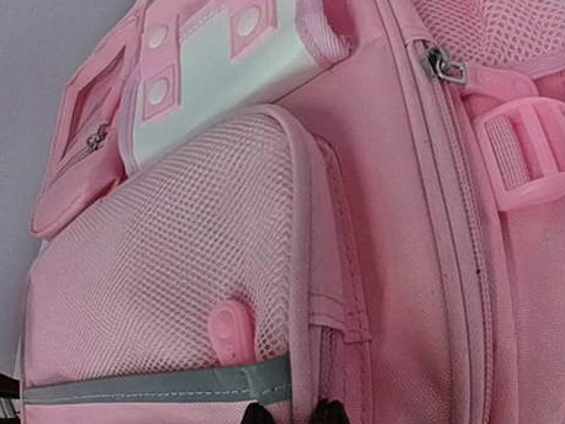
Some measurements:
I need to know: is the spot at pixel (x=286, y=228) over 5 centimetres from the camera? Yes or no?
yes
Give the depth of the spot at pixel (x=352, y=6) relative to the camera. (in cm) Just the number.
13.3
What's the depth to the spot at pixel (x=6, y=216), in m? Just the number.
0.548
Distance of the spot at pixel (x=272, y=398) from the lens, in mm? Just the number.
90
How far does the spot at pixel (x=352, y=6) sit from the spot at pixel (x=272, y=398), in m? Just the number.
0.124
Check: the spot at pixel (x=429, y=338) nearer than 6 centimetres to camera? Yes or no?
no
